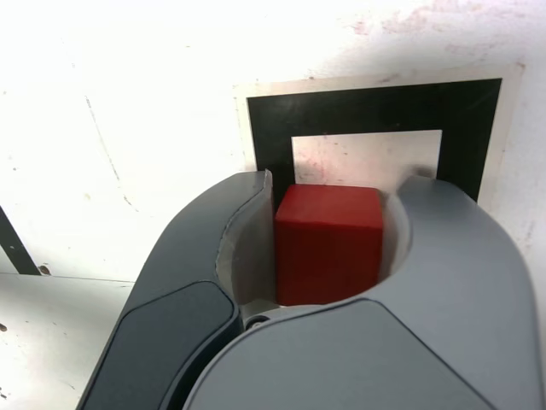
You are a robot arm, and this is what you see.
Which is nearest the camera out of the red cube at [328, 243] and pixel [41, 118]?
red cube at [328, 243]
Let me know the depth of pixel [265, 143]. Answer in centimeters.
15.1
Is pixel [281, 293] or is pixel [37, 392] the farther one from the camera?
pixel [37, 392]
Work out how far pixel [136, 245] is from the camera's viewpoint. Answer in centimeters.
20.0
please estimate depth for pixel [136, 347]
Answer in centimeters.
6.4
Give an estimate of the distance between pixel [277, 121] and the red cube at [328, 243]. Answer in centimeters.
5.8
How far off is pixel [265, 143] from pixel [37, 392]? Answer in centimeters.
36.0
